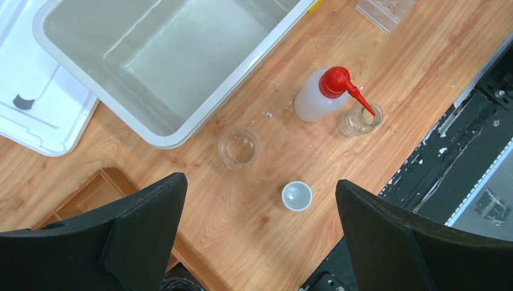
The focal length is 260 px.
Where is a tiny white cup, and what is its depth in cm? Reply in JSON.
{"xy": [296, 192], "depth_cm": 40.8}
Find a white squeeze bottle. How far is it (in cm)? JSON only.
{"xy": [326, 90], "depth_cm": 31.2}
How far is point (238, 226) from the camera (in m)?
0.422
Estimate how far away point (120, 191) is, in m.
0.369
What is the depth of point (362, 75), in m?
0.447
